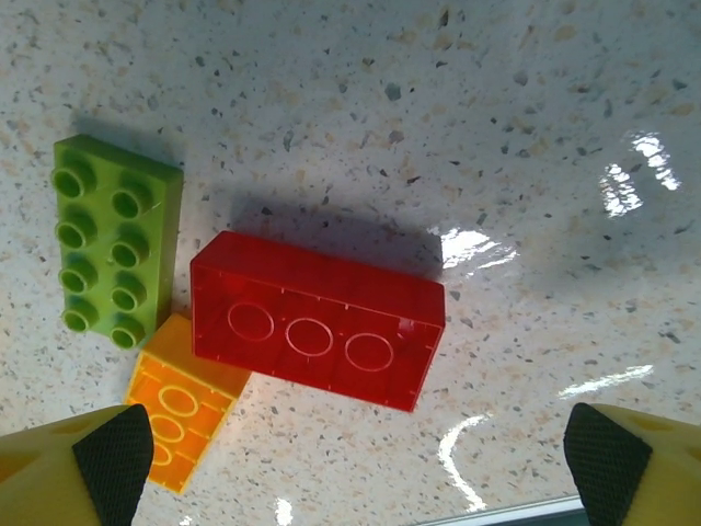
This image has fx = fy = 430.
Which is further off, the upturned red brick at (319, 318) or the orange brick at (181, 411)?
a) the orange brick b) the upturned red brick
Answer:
a) the orange brick
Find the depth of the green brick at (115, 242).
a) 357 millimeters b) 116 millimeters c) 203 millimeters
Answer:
b) 116 millimeters
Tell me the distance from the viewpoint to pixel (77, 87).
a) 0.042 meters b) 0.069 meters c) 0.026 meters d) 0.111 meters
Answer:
d) 0.111 meters
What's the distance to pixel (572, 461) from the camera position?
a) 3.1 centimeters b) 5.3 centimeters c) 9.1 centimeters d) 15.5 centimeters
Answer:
c) 9.1 centimeters
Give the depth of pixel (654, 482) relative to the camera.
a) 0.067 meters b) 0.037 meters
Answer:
a) 0.067 meters
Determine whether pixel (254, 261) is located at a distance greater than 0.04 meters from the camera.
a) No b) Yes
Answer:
b) Yes
